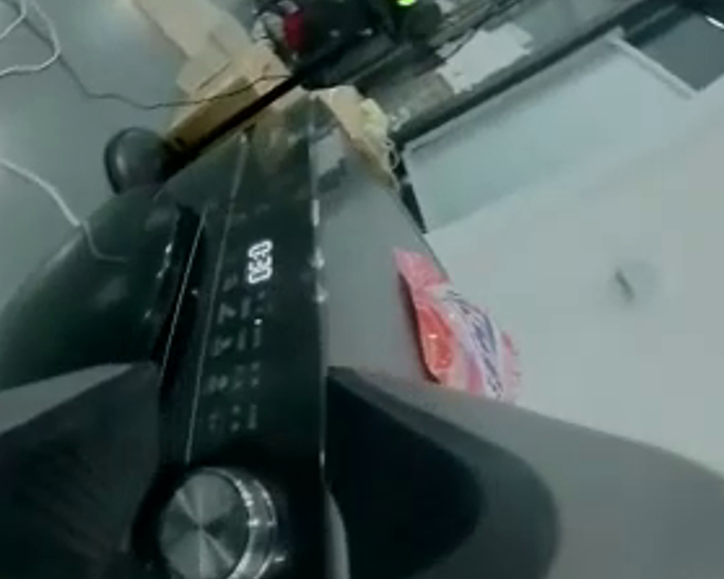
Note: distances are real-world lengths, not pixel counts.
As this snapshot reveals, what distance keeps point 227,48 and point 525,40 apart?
179.1cm

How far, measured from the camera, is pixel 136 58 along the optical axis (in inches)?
49.65

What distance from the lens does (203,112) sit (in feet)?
4.043

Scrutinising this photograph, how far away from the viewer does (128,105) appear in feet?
3.817

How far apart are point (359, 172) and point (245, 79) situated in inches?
38.20

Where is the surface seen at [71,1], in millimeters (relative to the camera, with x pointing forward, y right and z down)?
(972, -1110, -1108)

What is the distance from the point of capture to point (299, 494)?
19.8 cm

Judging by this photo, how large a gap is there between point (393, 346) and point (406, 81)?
2.349 metres

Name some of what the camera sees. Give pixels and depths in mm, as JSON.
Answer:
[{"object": "dial", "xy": [219, 528], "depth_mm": 184}]

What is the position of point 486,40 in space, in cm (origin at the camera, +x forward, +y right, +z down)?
(208.2, 82.8, -141.7)

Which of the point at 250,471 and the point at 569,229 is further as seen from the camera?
the point at 569,229

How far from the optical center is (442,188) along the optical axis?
70.26 inches

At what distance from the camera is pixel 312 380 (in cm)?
23.1

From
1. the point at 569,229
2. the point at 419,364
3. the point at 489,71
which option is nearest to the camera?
the point at 419,364

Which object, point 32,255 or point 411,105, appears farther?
point 411,105

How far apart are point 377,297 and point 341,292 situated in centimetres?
8.0

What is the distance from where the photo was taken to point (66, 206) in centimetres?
85.8

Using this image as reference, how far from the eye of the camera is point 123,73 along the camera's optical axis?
1171 millimetres
